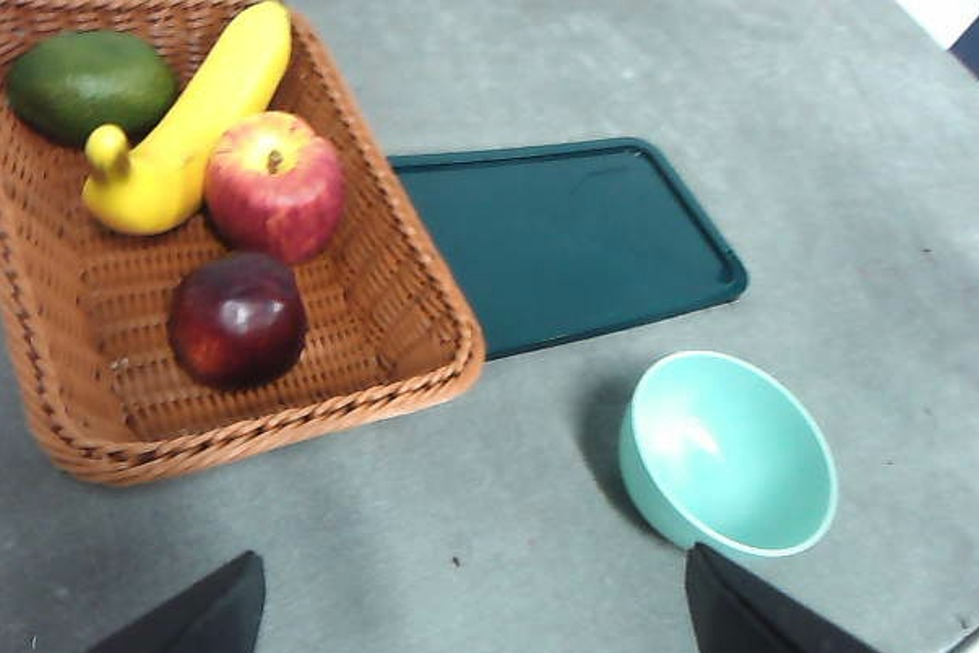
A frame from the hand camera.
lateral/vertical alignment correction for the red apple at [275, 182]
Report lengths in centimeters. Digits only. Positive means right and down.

[-10.0, -4.0]

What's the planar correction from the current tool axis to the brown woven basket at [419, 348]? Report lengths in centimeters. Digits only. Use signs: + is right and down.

[-3.1, 4.1]

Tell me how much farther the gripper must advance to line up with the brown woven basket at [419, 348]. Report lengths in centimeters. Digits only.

25.8

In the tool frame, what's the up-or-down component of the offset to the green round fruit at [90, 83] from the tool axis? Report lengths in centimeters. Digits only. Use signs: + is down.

-8.6

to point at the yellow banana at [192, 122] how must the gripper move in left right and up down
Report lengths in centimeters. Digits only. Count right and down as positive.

[-14.9, -6.7]

